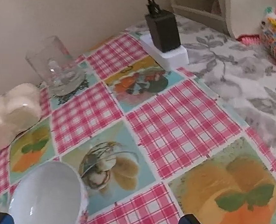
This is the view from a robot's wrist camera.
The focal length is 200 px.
(1) For the round bowl at x=46, y=206 and the spot at pixel x=229, y=12, whose distance to the camera is larger?
Solution: the spot at pixel x=229, y=12
(2) Which sits closer to the camera, the spot at pixel x=156, y=207 or the charger at x=164, y=33, in this frame?
Solution: the spot at pixel x=156, y=207
(3) How far into the scene is the spot at pixel x=239, y=110, counting from the camera?
Solution: ~24.8 cm
